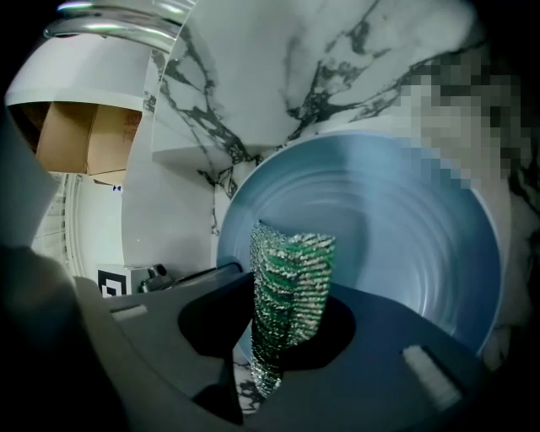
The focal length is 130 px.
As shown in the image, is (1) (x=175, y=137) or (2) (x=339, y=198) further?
(1) (x=175, y=137)

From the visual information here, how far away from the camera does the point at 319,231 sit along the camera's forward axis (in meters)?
0.10

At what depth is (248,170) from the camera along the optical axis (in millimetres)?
182

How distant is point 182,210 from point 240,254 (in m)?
0.14

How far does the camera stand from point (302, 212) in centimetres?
11.0

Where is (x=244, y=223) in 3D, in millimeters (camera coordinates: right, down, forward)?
(-32, 15, 151)

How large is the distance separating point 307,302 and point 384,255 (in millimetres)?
60

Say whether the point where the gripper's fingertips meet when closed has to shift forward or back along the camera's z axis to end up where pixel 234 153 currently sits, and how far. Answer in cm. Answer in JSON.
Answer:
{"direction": "forward", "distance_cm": 6.3}

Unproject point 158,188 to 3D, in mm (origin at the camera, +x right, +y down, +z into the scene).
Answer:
(-193, -38, 175)

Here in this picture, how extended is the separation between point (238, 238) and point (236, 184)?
0.295ft

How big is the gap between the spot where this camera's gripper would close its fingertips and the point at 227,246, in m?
0.07

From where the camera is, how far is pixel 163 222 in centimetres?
18.2

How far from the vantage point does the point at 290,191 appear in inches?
4.52

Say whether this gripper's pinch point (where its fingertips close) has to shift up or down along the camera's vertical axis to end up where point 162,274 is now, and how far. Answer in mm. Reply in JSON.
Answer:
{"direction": "down", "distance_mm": 41}

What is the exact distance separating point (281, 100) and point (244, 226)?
0.434 feet

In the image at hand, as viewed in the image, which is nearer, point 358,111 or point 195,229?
point 358,111

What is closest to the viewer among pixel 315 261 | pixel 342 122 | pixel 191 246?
pixel 315 261

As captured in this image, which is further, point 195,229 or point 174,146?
point 195,229

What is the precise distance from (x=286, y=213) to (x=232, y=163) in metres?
0.14

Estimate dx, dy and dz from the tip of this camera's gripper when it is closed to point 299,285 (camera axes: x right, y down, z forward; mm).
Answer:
(24, -9, -39)

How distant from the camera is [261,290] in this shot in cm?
7.8

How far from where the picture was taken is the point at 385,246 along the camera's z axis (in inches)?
2.62

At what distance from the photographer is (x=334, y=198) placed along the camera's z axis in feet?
0.30

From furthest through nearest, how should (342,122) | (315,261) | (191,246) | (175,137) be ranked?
(191,246) > (175,137) > (342,122) > (315,261)

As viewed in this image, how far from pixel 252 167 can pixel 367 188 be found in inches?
5.71

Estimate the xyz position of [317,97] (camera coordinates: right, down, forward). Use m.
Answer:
(0.034, -0.082, 0.070)

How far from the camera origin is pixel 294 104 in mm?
80
